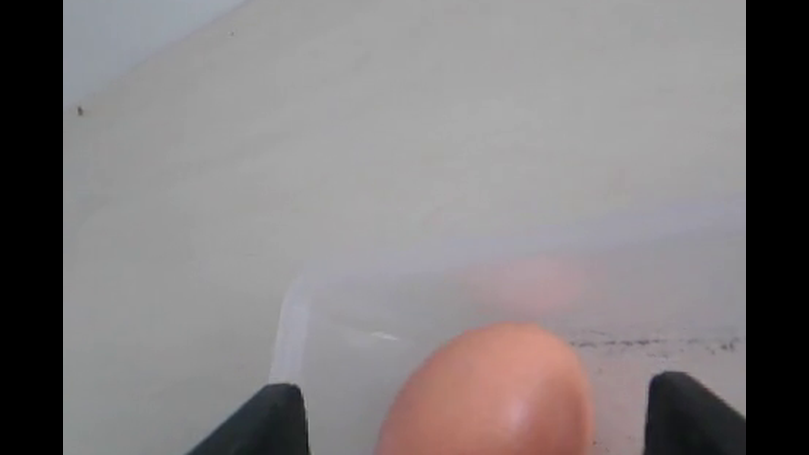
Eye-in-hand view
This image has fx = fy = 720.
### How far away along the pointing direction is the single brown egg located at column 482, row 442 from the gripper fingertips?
19 millimetres

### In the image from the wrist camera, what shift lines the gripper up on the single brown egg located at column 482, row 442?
right 2 millimetres and down 16 millimetres

